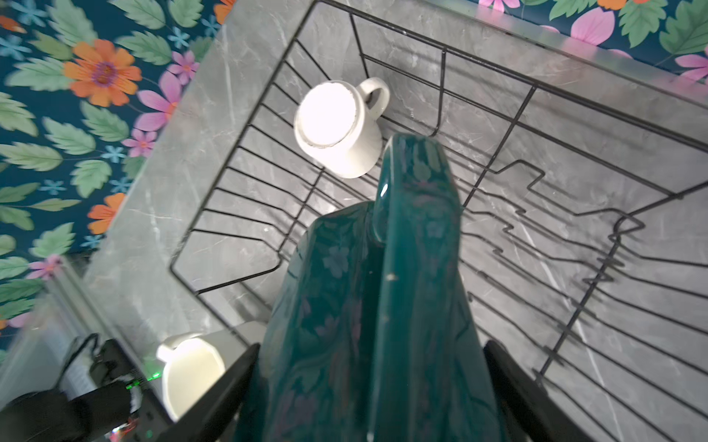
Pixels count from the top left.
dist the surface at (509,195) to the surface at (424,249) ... 0.284 m
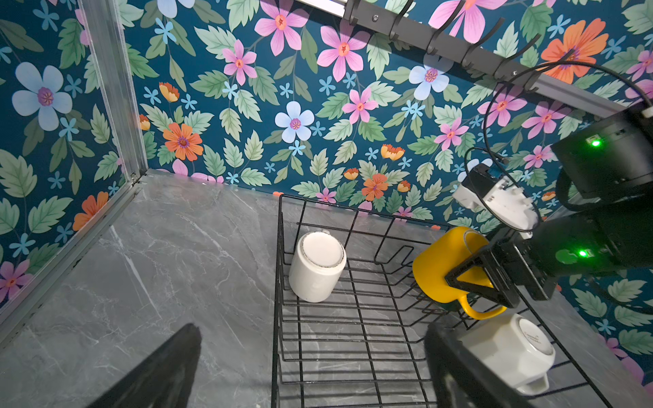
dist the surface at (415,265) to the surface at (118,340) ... 0.438 m
